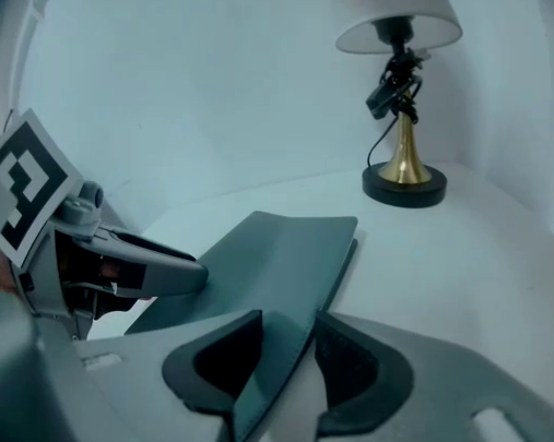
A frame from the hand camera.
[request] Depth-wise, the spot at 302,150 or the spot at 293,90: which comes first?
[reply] The spot at 293,90.
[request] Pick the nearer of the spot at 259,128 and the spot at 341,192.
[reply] The spot at 341,192.
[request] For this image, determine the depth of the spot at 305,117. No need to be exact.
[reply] About 286 mm.
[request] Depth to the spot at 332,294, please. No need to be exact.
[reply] About 121 mm.
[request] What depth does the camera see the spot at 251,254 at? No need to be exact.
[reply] About 162 mm.
